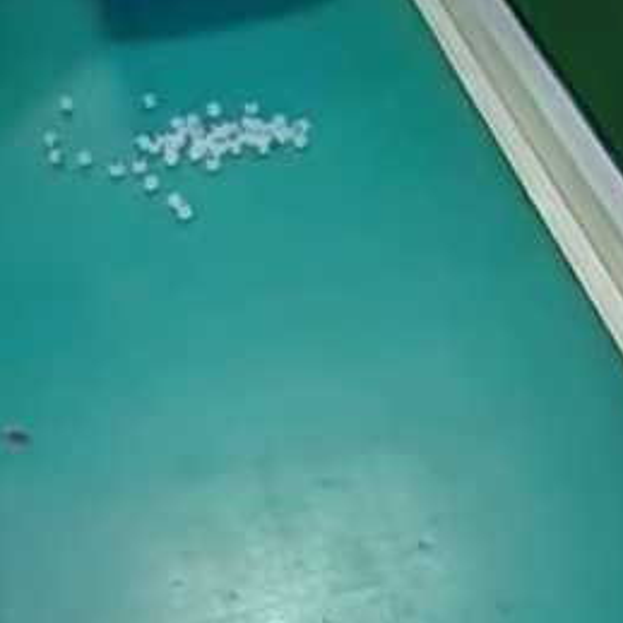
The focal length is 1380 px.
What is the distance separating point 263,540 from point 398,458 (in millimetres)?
48

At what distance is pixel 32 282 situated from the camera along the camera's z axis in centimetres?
46.8

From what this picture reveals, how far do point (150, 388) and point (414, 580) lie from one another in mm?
104

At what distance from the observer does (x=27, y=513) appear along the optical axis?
1.293 feet

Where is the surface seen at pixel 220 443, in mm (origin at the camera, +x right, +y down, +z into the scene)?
(-27, 39, 402)

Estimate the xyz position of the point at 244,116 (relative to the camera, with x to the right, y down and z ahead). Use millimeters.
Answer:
(-25, -72, 509)

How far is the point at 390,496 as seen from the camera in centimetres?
38.8

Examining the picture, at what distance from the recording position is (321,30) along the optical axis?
56.4 centimetres

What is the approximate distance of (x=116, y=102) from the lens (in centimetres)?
53.7

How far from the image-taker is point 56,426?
414mm

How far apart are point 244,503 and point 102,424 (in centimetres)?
5.5

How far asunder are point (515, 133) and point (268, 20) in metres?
0.14

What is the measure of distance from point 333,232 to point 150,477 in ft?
0.39

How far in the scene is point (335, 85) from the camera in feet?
1.77

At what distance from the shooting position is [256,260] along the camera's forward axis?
46.5 cm

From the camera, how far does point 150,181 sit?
499mm

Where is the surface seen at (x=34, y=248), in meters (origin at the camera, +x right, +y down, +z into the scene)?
(-0.097, -0.022, 0.481)

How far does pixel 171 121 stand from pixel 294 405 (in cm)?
14.6
